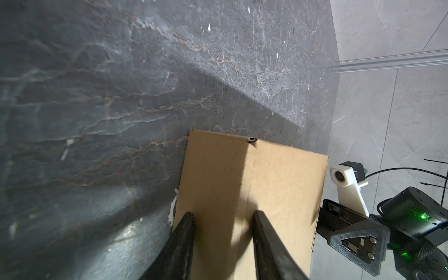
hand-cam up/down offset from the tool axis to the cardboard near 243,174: Up by 4 cm.
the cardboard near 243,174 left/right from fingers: Right by 1 cm.
